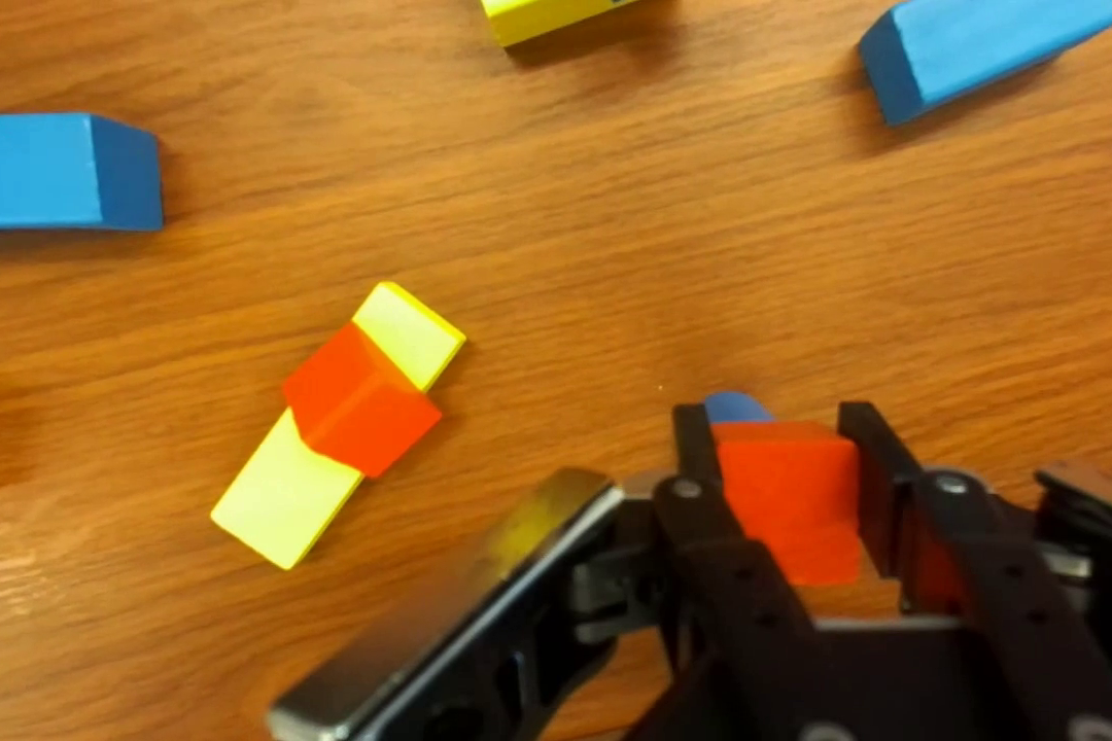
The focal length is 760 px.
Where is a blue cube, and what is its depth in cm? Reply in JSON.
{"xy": [76, 161], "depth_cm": 19.9}
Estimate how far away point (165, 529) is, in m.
0.240
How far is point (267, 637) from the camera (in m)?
0.245
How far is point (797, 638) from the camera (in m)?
0.085
